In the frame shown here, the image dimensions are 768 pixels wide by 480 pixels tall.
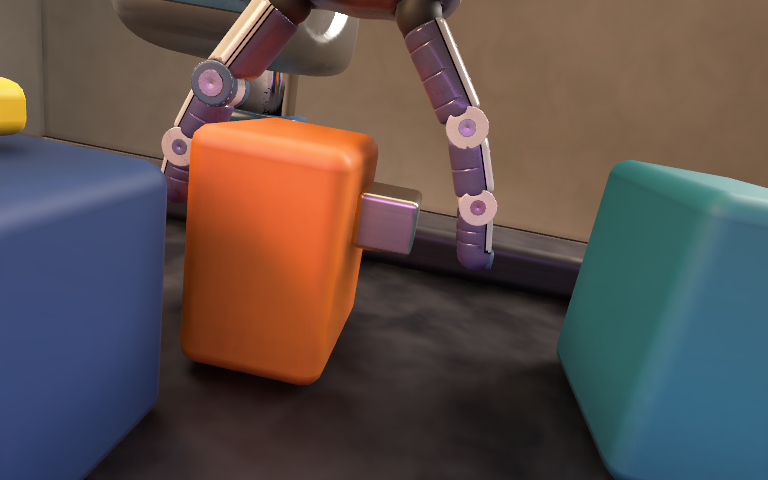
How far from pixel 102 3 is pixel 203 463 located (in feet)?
17.538

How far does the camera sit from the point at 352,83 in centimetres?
428.4

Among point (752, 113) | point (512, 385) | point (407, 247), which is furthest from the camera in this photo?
point (752, 113)

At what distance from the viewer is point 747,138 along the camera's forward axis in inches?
157.63

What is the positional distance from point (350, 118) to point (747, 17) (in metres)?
3.220

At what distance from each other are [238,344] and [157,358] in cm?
3.2

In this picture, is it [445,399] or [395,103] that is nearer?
[445,399]

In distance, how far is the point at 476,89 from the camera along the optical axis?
4167mm

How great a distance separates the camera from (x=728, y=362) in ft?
0.515

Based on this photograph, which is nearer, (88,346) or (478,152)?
(88,346)

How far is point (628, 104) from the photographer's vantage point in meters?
4.048

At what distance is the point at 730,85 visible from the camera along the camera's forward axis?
154.17 inches

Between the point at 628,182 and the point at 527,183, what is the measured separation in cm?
430.2

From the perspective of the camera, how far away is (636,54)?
3.941m

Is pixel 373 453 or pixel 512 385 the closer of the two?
pixel 373 453

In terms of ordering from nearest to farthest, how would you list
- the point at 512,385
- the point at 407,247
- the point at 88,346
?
1. the point at 88,346
2. the point at 407,247
3. the point at 512,385

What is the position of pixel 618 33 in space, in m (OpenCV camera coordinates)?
(1.876, -1.652, 3.917)

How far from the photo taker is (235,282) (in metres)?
0.183

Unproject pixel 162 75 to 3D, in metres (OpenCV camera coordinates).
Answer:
(-2.026, -1.504, 4.479)

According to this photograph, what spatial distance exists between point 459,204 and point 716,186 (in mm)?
92

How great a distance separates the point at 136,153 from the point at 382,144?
7.848 ft

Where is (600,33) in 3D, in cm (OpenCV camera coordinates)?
(173.9, -165.9, 393.4)

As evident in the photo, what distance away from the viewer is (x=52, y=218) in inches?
4.15
